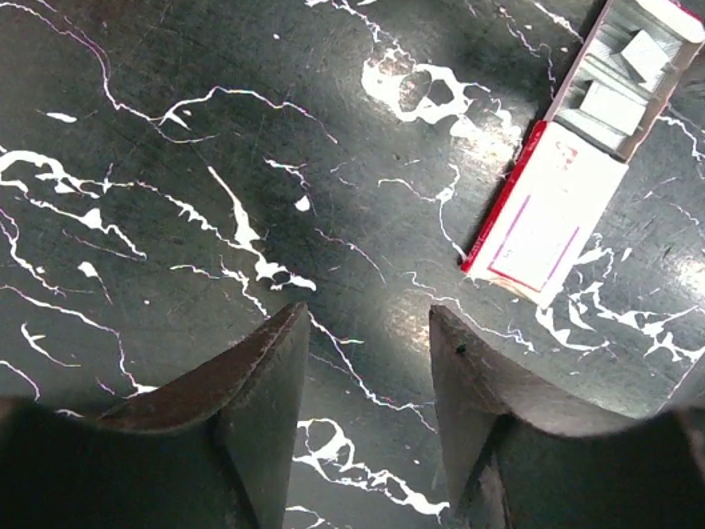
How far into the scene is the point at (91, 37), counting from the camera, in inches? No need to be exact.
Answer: approx. 7 in
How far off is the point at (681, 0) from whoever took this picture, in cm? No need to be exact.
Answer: approx. 20 cm
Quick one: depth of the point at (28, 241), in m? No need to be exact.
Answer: approx. 0.21 m
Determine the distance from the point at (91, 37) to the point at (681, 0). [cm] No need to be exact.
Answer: approx. 23 cm
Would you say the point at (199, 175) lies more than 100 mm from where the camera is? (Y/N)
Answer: Y
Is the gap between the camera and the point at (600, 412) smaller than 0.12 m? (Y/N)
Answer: Y
